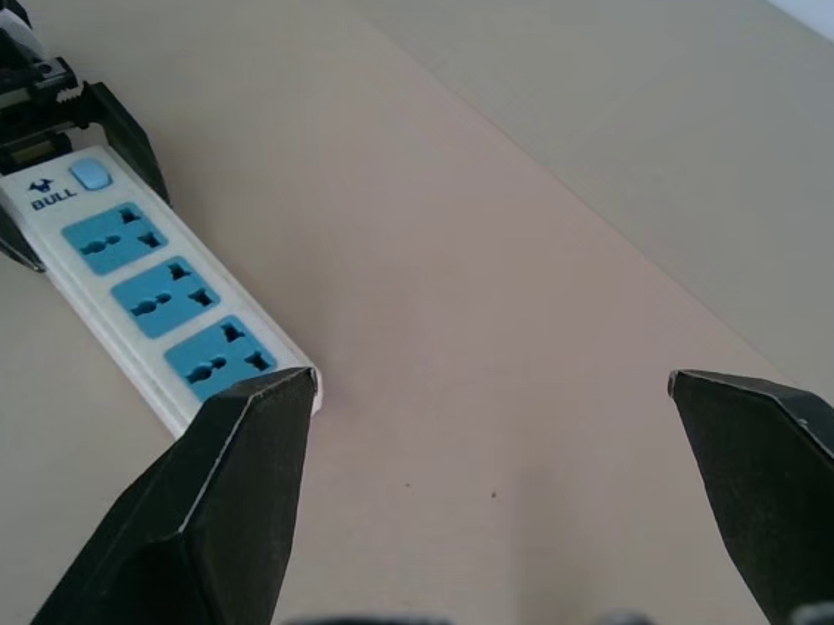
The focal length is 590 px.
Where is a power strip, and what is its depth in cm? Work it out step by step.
Position in the image: (172, 316)
Edge pixels: (88, 325), (198, 238)
Apparent size = √((198 − 88)² + (325 − 238)²) = 140 px
Real size ≈ 6.1 cm
Distance from the camera = focal length × real size ÷ apparent size = 590 × 6.1 ÷ 140 = 25.7 cm
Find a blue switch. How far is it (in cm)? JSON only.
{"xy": [91, 172], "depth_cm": 28.1}
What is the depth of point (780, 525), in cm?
7.3
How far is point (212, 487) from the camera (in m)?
0.062
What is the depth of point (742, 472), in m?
0.081
